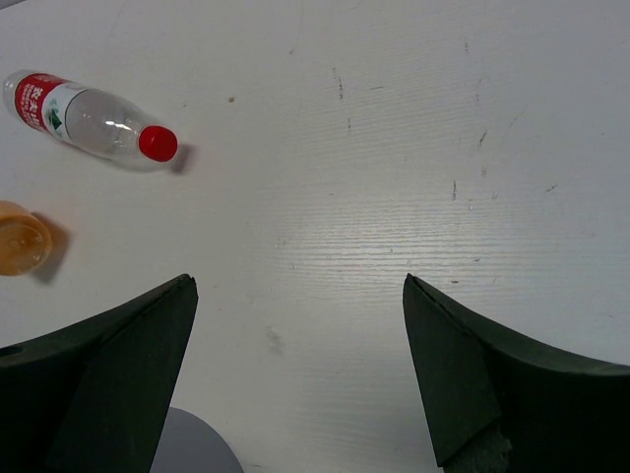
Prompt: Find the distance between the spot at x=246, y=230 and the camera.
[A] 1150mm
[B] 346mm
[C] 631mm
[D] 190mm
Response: B

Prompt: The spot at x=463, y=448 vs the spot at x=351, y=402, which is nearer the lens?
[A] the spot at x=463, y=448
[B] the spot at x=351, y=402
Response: A

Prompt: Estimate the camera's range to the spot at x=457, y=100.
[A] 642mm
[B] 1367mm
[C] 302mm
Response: C

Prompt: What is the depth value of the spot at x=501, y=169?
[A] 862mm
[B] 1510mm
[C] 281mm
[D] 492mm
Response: C

